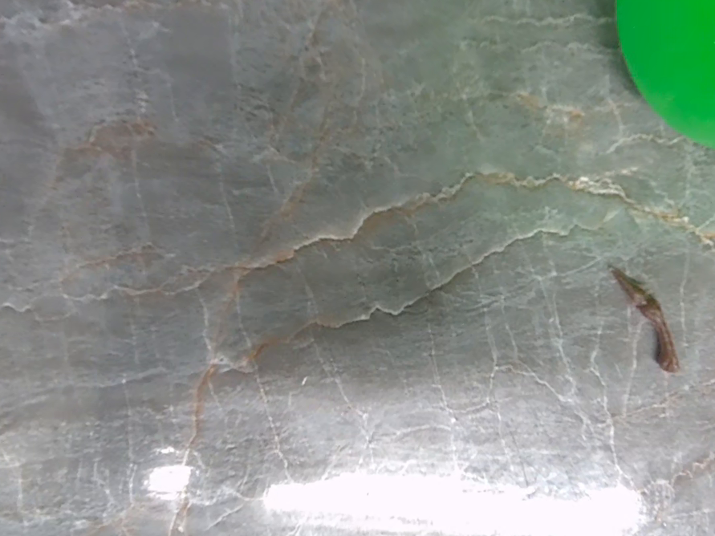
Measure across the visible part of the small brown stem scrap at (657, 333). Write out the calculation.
Real size ≈ 2.9 cm
Opposite edges: (628, 274), (676, 371)
Size in pixels = √((676 − 628)² + (371 − 274)²) = 108 px
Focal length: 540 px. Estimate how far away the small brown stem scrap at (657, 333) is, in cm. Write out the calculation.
Distance = focal length × real size ÷ size in pixels = 540 × 2.9 ÷ 108 = 14.5 cm
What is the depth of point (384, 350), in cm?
13.9
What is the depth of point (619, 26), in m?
0.125
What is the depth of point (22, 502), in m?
0.133
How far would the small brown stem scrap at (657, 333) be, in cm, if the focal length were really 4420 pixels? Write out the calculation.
Distance = focal length × real size ÷ size in pixels = 4420 × 2.9 ÷ 108 = 118.7 cm
